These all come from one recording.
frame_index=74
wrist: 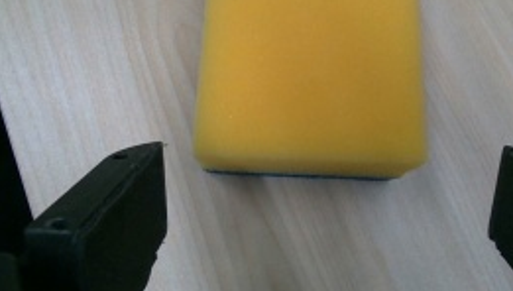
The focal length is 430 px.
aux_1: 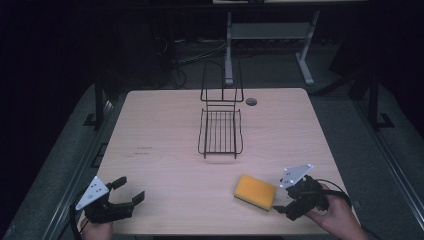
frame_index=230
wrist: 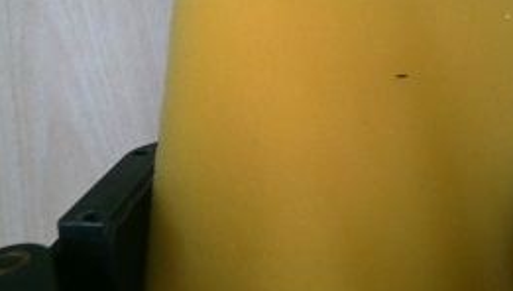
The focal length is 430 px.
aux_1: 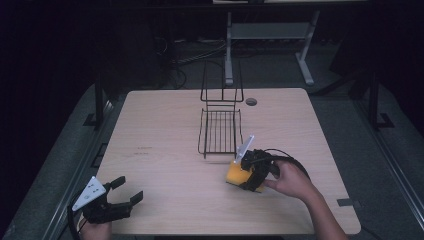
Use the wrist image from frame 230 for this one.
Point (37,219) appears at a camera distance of 0.152 m.
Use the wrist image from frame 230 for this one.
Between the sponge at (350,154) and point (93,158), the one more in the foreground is the sponge at (350,154).
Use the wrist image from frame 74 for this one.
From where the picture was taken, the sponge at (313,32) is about 0.131 m away.
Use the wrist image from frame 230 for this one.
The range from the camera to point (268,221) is 0.066 m.
